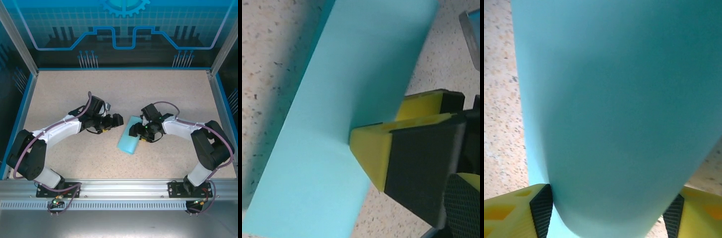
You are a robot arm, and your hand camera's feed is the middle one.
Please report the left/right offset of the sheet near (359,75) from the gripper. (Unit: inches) Right 0.8in.
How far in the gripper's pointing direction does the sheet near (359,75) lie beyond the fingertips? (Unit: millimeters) 97mm.
